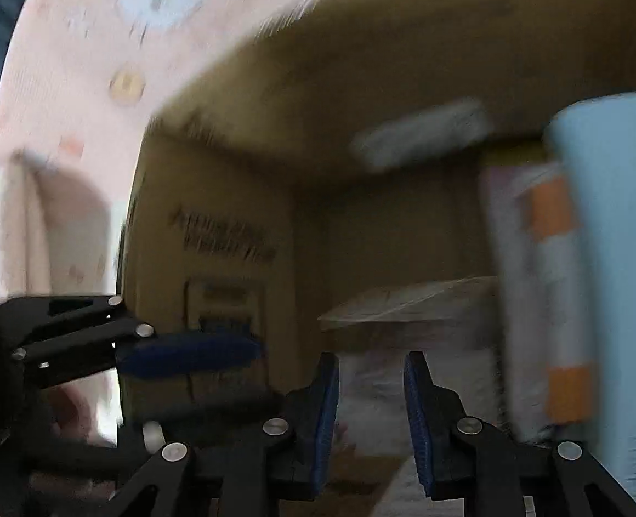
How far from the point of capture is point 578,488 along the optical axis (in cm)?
4.0

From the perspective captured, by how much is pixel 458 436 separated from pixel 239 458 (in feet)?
0.168

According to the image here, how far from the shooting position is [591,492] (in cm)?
3.9

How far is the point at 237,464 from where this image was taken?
0.209ft

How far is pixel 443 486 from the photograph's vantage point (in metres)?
0.058

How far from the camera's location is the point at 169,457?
66 mm

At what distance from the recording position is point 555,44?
95 millimetres

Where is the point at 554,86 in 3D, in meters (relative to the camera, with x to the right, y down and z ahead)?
(0.110, -0.086, 0.117)

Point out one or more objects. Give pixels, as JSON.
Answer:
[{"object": "packet", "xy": [371, 375]}]

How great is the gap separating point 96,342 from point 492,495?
5.92 inches

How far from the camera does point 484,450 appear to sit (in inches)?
2.31

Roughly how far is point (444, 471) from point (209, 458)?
5.6 centimetres

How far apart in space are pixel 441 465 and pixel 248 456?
1.73 inches

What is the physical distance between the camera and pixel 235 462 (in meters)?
0.064

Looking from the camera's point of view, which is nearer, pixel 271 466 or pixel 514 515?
pixel 514 515

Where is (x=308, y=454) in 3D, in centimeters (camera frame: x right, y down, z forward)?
(-0.3, 4.7, 7.2)
